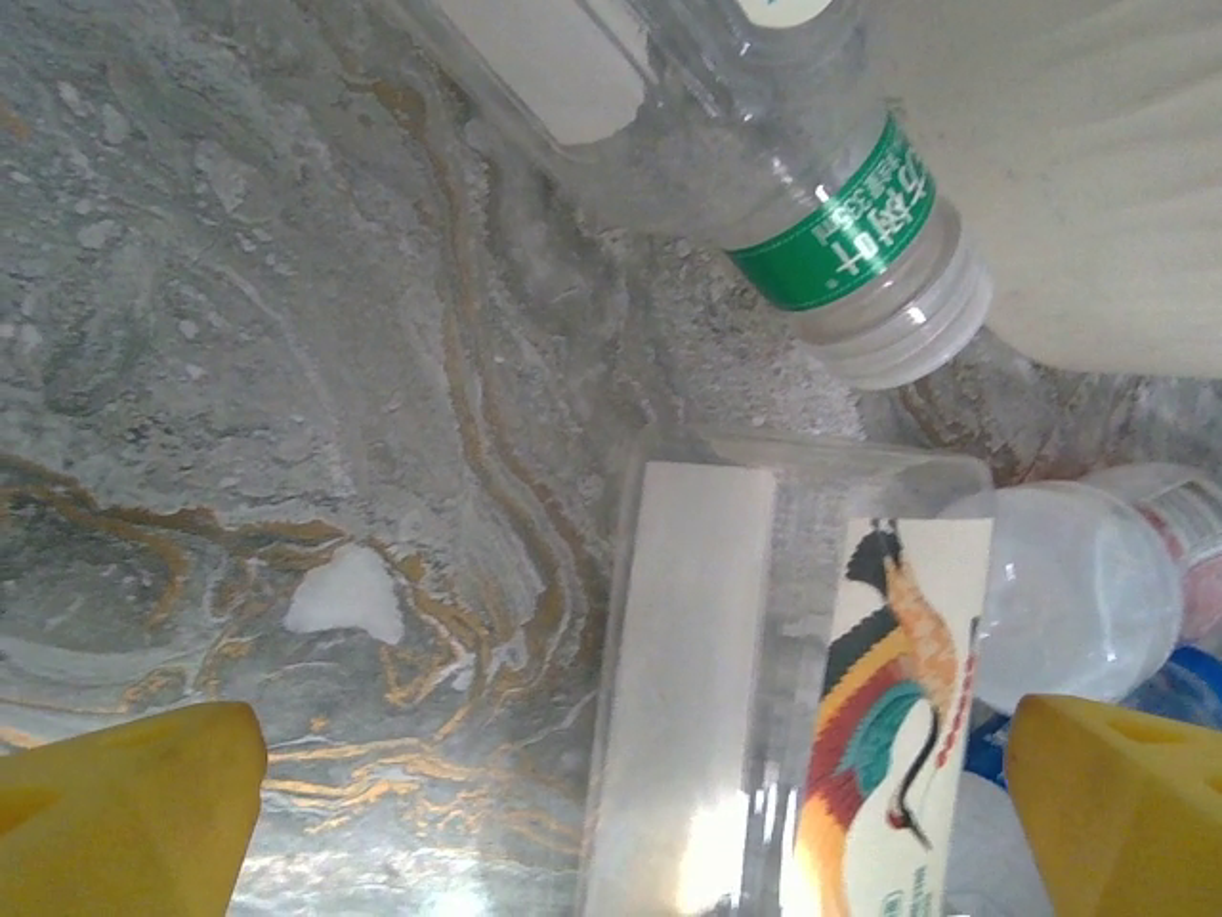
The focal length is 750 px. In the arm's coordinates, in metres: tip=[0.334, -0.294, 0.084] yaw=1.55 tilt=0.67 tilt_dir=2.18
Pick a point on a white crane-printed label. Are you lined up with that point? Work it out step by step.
White crane-printed label: pixel (841, 707)
Where the gripper would land, going straight down: (450, 616)
Error right in the image ≈ 0.039 m
Error up in the image ≈ -0.005 m
Image right, in the arm's axes = (cos(yaw), sin(yaw)) = (cos(1.55), sin(1.55)) = (0.021, 1.000)
Image up, in the arm's axes = (-sin(yaw), cos(yaw)) = (-1.000, 0.021)
Move = error right × image right + error up × image up = 0.039 × (0.021, 1.000) + (-0.005) × (-1.000, 0.021) = (0.006, 0.039) m
Target = tip + move = (0.334, -0.294) + (0.006, 0.039) = (0.340, -0.255) m
Distance to move = √(0.006² + 0.039²) = 0.039 m
Lined up (within 0.02 m)? 0.039 ≥ 0.02, so no
